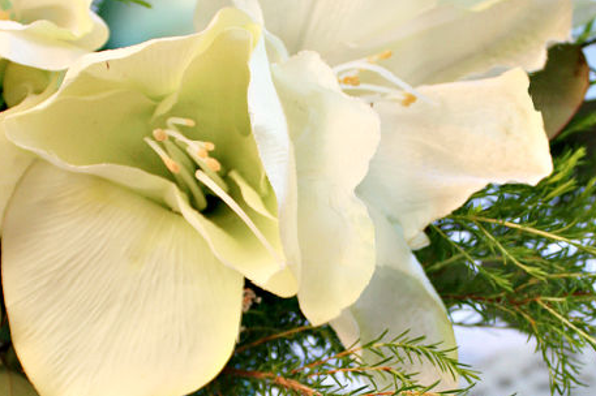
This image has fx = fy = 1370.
The z-distance from the camera to the amaryllis petal at 326,185 is 388 mm.
